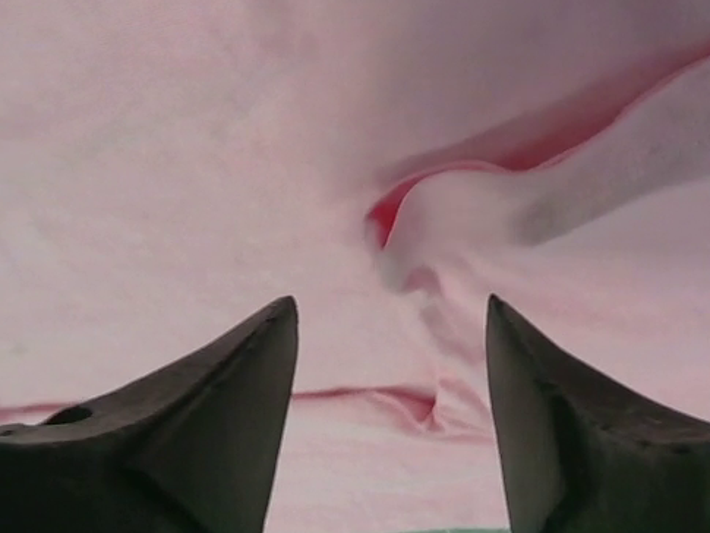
- Report the depth difference of the point at (467, 375) with respect to the raised pucker at pixel (420, 221). Report lengths in metres. Answer in JSON.
- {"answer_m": 0.044}
- Report the depth difference of the point at (675, 381) with respect to the point at (600, 210). Report lengths in metres. Answer in JSON.
- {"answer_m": 0.042}
- Report the depth difference of the point at (532, 129) with respect to the point at (562, 362). Report lengths in metres. Answer in JSON.
- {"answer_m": 0.044}
